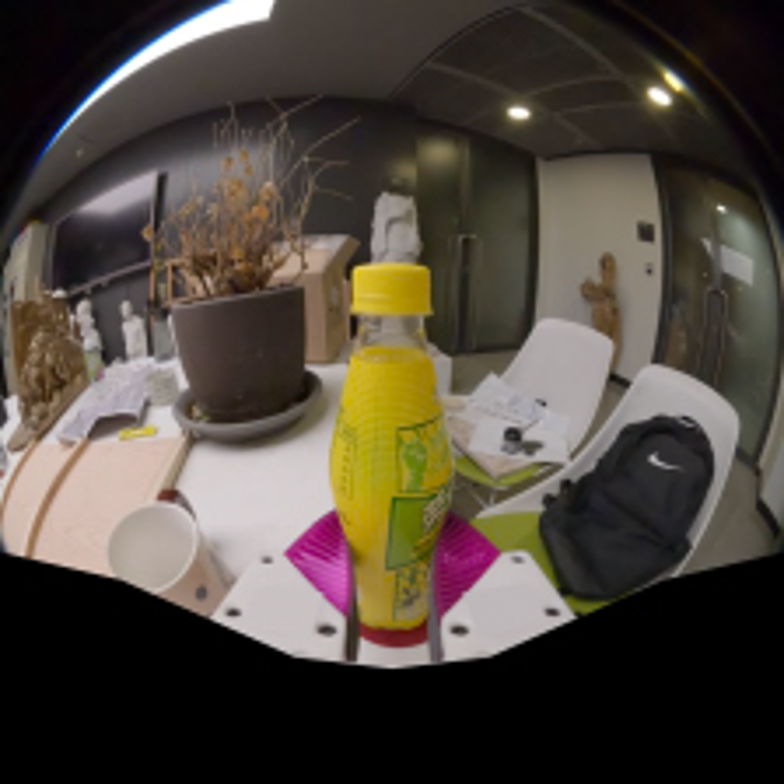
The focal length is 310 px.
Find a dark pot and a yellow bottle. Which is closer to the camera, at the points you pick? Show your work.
Dark pot: at (243, 358), depth: about 37.5 cm
Yellow bottle: at (390, 460), depth: about 10.3 cm
Depths: 10.3 < 37.5
Answer: yellow bottle
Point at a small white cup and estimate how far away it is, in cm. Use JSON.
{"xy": [159, 547], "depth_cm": 16.0}
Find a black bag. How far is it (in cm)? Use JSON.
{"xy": [628, 519], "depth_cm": 42.5}
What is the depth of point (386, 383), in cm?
10.1
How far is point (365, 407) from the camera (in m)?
0.103
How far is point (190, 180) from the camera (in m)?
1.610
